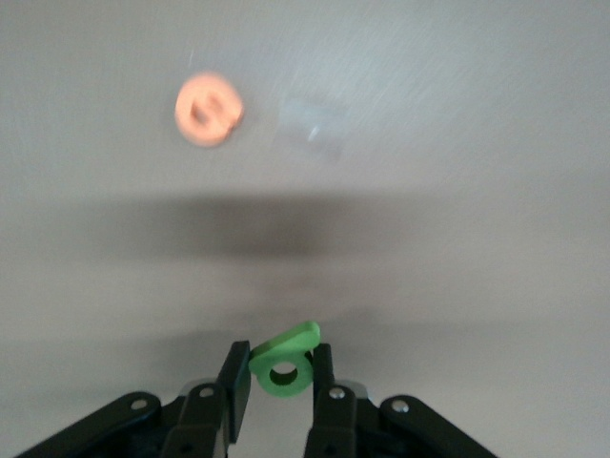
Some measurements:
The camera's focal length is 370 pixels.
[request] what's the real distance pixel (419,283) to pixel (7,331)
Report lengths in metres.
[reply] About 0.207 m.
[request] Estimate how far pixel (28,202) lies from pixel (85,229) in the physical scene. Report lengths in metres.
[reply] About 0.029 m.
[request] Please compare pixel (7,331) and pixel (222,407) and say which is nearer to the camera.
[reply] Pixel (222,407).
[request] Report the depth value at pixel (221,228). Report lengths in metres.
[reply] About 0.172 m.
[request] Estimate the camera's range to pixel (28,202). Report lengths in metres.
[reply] About 0.171 m.
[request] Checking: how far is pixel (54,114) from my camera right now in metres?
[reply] About 0.163 m.
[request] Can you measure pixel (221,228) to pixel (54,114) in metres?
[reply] About 0.089 m.
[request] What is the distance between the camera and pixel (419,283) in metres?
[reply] About 0.176 m.
